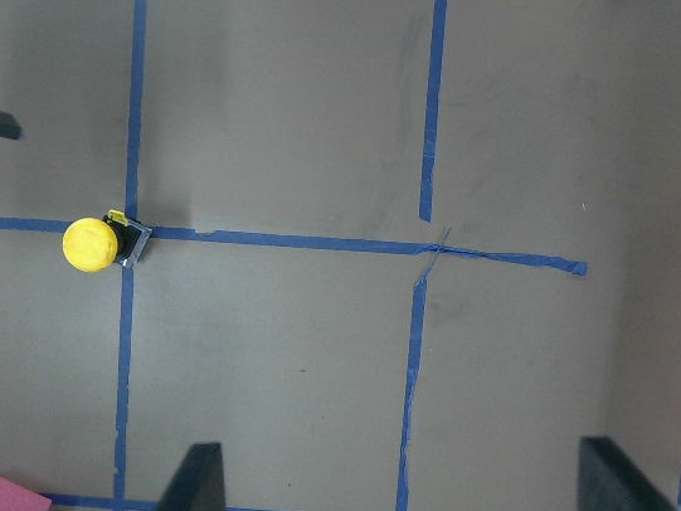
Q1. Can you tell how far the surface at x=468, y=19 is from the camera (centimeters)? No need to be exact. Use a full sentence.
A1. The depth of the surface at x=468, y=19 is 47 cm.

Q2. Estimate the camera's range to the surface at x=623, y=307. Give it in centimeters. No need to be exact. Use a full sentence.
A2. The distance from the camera to the surface at x=623, y=307 is 48 cm.

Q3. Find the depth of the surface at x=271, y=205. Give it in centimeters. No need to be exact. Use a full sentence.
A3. From the lens, the surface at x=271, y=205 is about 48 cm away.

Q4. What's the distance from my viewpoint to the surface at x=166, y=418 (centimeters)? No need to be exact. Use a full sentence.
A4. The surface at x=166, y=418 is at a depth of 50 cm.

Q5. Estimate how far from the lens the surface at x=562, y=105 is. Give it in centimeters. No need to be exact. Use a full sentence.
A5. Relative to the camera, the surface at x=562, y=105 sits at a depth of 47 cm.

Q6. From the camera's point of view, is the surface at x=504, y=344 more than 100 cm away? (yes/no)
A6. no

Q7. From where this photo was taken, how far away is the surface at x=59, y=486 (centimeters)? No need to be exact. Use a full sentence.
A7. The distance between the lens and the surface at x=59, y=486 is 51 cm.

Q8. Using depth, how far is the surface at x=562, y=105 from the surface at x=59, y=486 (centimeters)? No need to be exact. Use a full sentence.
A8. The vector from the surface at x=562, y=105 to the surface at x=59, y=486 has a length of 53 cm.

